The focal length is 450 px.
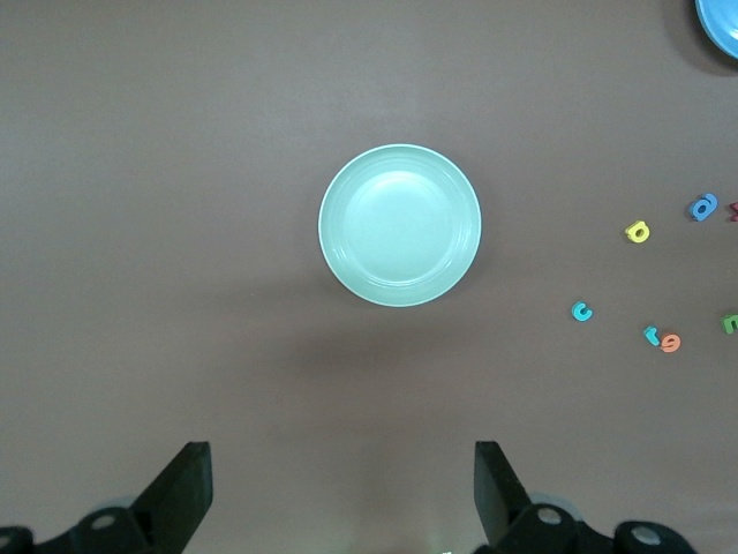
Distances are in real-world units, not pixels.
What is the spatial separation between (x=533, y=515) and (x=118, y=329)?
0.606 meters

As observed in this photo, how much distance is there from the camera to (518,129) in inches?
21.54

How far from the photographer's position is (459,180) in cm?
53.6

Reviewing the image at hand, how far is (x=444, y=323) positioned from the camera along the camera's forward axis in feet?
1.952

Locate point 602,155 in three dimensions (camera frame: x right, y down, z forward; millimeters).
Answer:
(288, -159, 556)

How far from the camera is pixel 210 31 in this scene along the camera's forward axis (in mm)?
514

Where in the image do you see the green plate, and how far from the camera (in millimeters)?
[399,226], 562 millimeters

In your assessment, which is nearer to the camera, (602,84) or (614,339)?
(602,84)

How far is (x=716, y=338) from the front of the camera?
61.0 cm

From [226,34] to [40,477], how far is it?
0.646m

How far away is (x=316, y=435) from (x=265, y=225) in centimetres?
29.7

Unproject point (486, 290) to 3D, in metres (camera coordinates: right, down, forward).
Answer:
(0.149, 0.011, 0.587)

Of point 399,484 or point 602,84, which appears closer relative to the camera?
point 602,84

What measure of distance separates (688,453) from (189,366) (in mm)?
720

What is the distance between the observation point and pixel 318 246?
569 mm

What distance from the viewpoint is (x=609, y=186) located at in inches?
22.21

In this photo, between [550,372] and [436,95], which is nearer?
[436,95]

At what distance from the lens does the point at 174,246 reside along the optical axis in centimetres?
56.4
